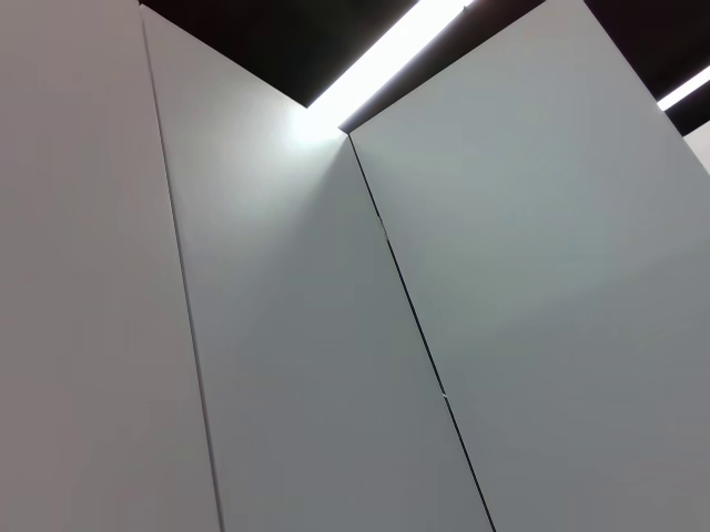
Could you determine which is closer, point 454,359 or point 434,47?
point 454,359

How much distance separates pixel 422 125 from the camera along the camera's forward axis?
1.063 meters

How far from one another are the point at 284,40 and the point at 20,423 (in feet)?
7.364

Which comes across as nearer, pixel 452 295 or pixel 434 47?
pixel 452 295

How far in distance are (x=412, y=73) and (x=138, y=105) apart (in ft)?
6.124

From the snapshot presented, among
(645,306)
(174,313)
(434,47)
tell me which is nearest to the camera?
(174,313)

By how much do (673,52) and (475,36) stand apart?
3.155 ft

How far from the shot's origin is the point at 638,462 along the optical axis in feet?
2.516

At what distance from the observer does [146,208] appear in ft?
1.842

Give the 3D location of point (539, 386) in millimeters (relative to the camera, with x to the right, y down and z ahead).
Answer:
(241, 148, 854)

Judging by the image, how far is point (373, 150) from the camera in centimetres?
111.1

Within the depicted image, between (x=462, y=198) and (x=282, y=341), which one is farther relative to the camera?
(x=462, y=198)

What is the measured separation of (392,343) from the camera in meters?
0.857

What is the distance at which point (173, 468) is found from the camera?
1.475 feet

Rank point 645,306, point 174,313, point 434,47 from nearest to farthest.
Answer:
point 174,313, point 645,306, point 434,47

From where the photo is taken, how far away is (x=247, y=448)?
0.521m

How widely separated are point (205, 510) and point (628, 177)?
26.13 inches

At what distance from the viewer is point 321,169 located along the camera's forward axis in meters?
0.955

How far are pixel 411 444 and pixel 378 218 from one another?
0.409 m

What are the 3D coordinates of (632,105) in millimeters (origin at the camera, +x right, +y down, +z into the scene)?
(369, -212, 884)

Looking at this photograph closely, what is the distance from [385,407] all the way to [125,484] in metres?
0.384

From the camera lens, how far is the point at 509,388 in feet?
2.874

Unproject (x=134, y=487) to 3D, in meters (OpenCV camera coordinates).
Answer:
(-0.130, 0.134, 0.418)
